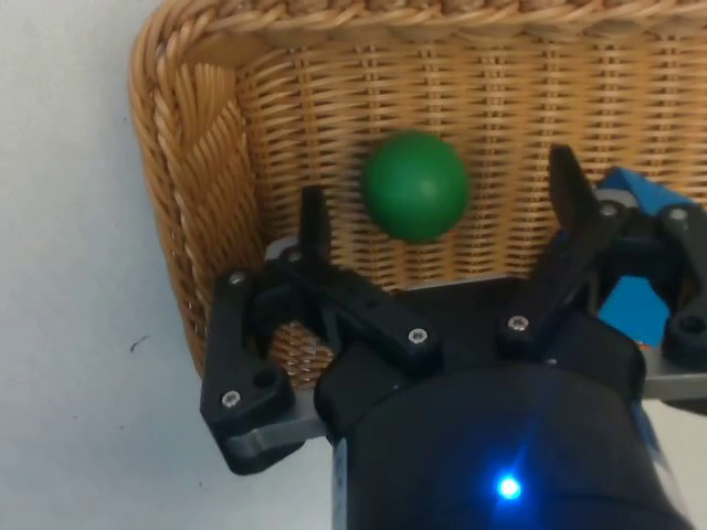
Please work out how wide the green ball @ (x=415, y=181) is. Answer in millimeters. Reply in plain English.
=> About 43mm across.
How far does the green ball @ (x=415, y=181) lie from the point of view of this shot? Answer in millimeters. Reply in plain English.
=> I'd estimate 264mm.
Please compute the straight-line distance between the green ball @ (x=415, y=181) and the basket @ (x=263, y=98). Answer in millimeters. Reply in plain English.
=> Looks like 70mm.
